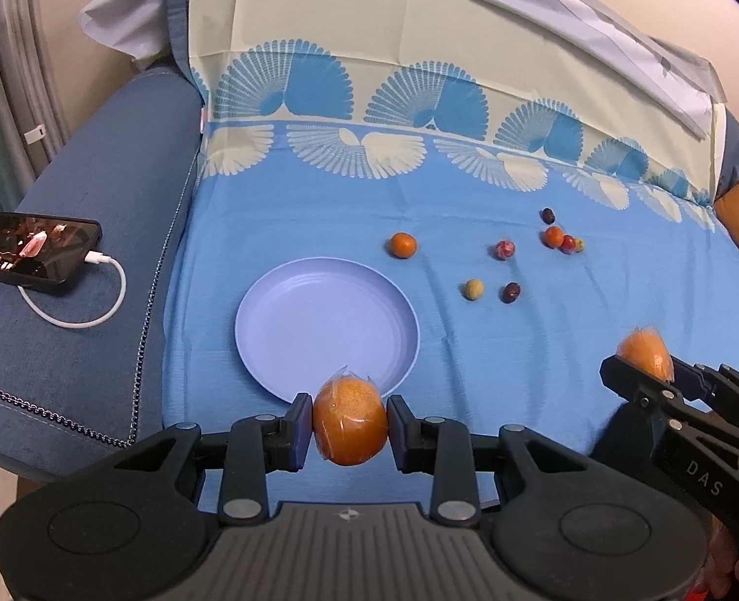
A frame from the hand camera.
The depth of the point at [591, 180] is 78.0 cm.
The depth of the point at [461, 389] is 38.7 cm.
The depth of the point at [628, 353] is 17.0 cm.
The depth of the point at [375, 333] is 41.7 cm.
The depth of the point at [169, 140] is 43.0 cm.
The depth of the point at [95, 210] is 28.0 cm.
